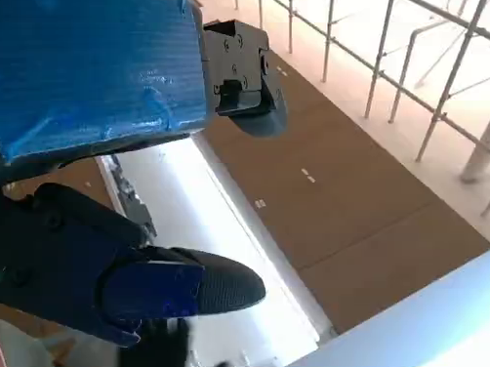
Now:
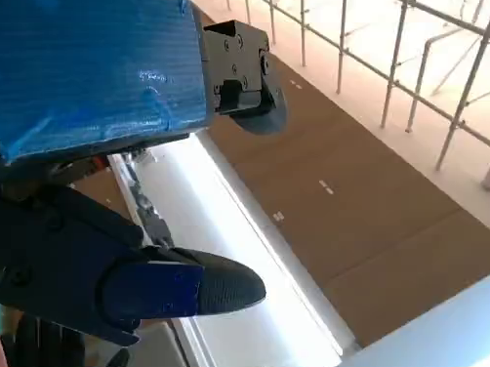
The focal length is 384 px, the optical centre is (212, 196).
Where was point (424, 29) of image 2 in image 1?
[410, 20]
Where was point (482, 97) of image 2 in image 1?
[465, 89]
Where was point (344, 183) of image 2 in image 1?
[326, 171]
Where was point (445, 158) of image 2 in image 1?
[426, 150]
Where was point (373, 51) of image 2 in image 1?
[359, 40]
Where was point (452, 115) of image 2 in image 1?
[434, 107]
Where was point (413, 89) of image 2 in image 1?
[397, 80]
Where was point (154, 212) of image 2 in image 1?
[135, 196]
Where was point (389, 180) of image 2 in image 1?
[371, 170]
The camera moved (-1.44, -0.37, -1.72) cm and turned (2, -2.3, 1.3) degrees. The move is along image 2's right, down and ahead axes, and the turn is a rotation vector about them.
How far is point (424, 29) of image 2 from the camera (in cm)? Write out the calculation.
In image 1: (410, 20)
Lens distortion: small
Without the rotation = (410, 20) rotated by (-2, 2.3, -1.3) degrees = (423, 28)
Shift in x = 423 − 424 = -1 px, too small to triangulate
Depth ≈ 265.4 cm
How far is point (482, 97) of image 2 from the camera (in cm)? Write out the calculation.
In image 1: (465, 89)
Lens distortion: small
Without the rotation = (465, 89) rotated by (-2, 2.3, -1.3) degrees = (483, 95)
Shift in y = 95 − 97 = -2 px, too small to triangulate
Depth ≈ 251.9 cm
